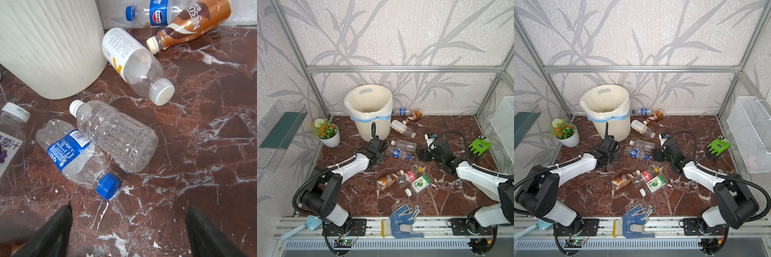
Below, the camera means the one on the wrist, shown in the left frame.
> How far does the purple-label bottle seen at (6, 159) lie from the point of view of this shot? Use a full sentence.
The camera is separated from the purple-label bottle seen at (6, 159) by 227 millimetres.
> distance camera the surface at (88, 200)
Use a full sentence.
From where the picture was taken, the surface at (88, 200) is about 224 millimetres away.
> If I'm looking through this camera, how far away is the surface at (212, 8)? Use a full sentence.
From the viewpoint of this photo, the surface at (212, 8) is 271 millimetres away.
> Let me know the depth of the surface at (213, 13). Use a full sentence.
From the lens, the surface at (213, 13) is about 274 millimetres away.
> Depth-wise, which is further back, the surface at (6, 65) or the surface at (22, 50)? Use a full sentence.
In terms of distance to the camera, between the surface at (6, 65) and the surface at (22, 50) the larger belongs to the surface at (6, 65).
